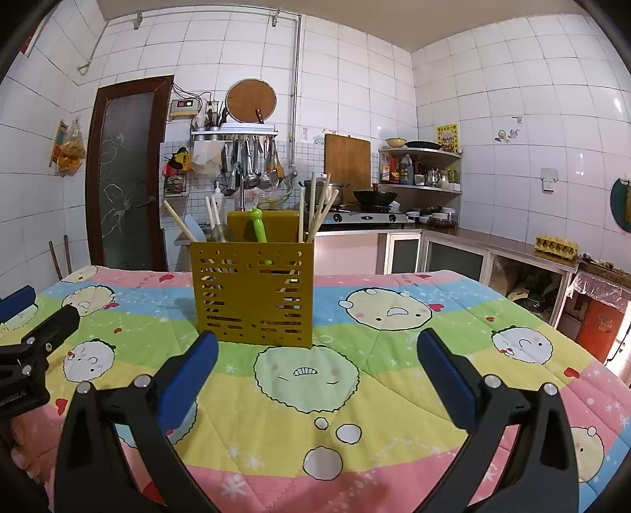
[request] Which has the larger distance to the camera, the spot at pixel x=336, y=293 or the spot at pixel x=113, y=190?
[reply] The spot at pixel x=113, y=190
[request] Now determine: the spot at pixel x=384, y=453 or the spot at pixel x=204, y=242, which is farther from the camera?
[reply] The spot at pixel x=204, y=242
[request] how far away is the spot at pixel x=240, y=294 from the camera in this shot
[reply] 10.9 inches
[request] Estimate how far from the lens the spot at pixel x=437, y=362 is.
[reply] 3.3 inches
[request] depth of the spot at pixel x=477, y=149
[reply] 61.0 inches
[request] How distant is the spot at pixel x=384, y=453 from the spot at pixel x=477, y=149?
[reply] 86.2 inches
